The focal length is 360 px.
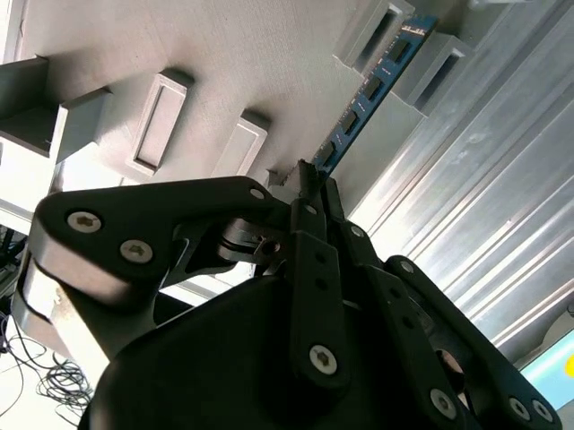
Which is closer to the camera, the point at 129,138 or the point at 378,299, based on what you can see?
the point at 378,299

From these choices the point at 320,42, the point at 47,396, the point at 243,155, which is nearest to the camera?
the point at 320,42

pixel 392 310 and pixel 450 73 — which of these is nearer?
pixel 392 310

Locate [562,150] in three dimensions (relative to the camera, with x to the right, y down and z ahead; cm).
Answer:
(16.8, -3.7, 21.3)

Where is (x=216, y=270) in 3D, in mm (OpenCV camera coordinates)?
(-22, 19, 114)

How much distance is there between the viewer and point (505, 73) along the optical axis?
0.19m

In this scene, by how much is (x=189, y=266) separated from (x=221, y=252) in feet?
0.04

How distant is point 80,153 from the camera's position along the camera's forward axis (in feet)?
0.73

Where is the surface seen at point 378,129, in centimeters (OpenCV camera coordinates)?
(5.3, -4.8, 20.4)

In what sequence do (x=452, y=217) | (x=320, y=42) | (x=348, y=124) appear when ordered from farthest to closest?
(x=452, y=217)
(x=320, y=42)
(x=348, y=124)

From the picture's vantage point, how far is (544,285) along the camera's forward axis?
0.878 feet

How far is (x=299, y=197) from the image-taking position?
0.14 meters

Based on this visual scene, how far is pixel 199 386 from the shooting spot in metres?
0.06

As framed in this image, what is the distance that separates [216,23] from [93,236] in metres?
0.14

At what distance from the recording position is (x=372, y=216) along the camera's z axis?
23.9 cm

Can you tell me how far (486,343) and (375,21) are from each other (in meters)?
0.14

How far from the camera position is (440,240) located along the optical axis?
24.9 cm

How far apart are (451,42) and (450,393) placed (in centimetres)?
15.0

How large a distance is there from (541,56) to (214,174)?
0.622 ft

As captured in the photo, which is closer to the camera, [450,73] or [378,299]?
[378,299]

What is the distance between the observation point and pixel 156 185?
0.323 feet

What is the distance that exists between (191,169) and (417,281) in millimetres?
153

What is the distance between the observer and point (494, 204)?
0.764ft
